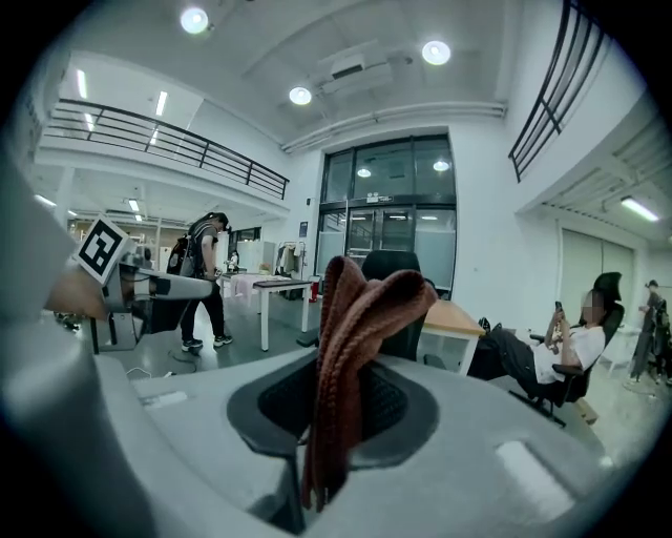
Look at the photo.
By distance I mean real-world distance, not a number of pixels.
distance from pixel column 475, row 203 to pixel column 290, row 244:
14.1 ft
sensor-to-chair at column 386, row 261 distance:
3.0 ft
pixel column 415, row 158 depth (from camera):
10.2 ft
